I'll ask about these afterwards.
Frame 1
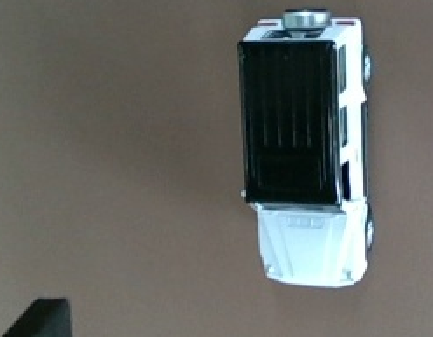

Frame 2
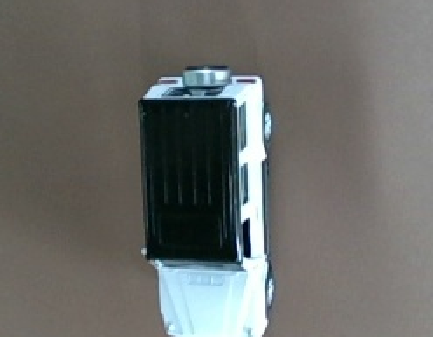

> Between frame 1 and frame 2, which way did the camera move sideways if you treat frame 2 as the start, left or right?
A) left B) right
A
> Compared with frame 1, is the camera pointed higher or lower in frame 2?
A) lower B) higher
B
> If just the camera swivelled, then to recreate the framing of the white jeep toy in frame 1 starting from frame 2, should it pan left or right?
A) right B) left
B
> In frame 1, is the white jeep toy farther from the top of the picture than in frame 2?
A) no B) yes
A
